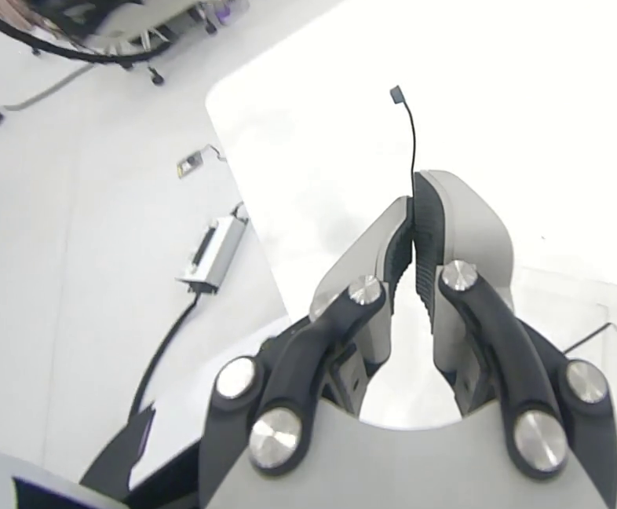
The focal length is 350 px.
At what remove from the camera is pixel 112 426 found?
1.381m

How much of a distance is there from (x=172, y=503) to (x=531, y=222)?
2.292ft

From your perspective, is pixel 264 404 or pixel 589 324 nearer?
pixel 264 404

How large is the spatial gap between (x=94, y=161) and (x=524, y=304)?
2422 millimetres

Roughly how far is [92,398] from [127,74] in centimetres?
207.4

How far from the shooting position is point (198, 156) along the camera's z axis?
1812 mm

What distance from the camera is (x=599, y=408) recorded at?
57 mm

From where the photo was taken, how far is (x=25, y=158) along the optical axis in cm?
264.5

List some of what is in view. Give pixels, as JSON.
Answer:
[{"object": "clear plastic sheet", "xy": [571, 305]}, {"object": "thin black zip tie", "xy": [411, 133]}]

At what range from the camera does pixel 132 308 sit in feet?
5.180

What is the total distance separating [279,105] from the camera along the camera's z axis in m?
0.522

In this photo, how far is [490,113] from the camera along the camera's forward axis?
13.14 inches

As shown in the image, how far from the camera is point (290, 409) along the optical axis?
0.071 m

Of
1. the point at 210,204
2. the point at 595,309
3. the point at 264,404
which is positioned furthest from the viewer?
the point at 210,204

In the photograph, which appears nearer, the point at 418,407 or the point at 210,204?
the point at 418,407

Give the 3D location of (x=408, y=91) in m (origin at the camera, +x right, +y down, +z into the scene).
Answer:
(0.125, -0.209, 0.408)

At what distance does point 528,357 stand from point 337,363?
0.040 m

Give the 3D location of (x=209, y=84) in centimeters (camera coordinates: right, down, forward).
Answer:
(-54.2, -97.9, 209.4)
